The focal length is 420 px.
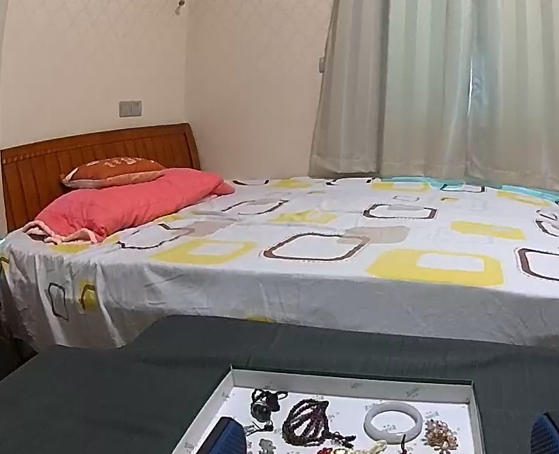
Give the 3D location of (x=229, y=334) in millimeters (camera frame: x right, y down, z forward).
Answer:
(-95, 188, 734)

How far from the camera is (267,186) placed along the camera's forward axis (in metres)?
2.093

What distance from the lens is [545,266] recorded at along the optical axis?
72.0cm

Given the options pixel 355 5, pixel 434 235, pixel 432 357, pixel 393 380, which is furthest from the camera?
pixel 355 5

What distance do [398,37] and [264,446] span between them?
1928 mm

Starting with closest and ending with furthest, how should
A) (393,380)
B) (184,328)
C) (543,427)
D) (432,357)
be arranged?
(543,427)
(393,380)
(432,357)
(184,328)

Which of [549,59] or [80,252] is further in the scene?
[549,59]

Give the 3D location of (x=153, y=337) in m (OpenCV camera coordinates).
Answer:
(-0.247, 0.195, 0.755)

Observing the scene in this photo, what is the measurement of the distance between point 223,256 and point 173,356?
33.3 centimetres

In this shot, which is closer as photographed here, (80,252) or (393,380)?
(393,380)

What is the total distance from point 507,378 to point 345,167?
5.582ft

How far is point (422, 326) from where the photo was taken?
66.0 centimetres

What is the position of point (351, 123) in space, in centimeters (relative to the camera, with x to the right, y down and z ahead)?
(34.1, -53.0, 206.1)

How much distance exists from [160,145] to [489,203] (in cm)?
175.1

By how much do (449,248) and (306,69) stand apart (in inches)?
63.40

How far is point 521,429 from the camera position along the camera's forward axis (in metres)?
0.380

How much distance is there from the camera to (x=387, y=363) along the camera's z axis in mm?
582

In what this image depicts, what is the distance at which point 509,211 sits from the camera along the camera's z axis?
52.70 inches

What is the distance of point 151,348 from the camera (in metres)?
0.705

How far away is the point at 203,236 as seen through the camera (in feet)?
3.868

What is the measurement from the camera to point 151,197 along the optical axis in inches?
62.72

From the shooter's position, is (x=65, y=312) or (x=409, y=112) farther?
(x=409, y=112)

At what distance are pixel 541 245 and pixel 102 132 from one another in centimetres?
192.9
